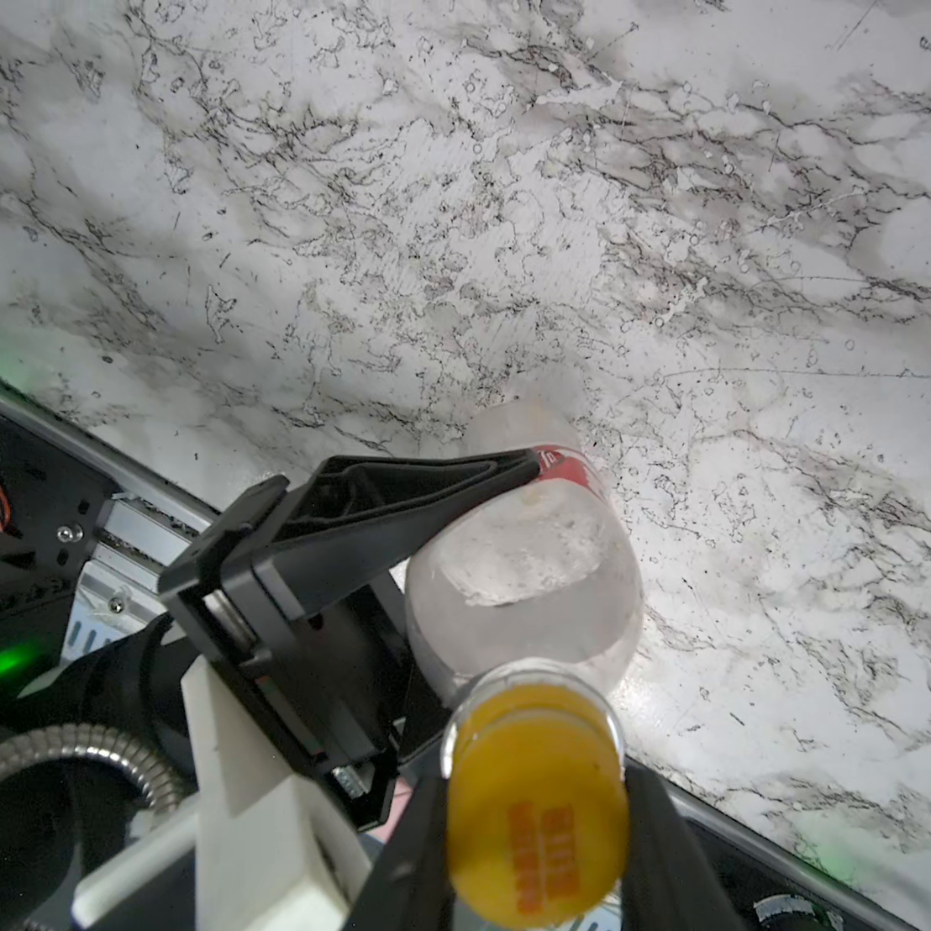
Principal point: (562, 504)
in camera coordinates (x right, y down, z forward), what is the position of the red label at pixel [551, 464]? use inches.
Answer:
(0.0, -0.3, 6.8)
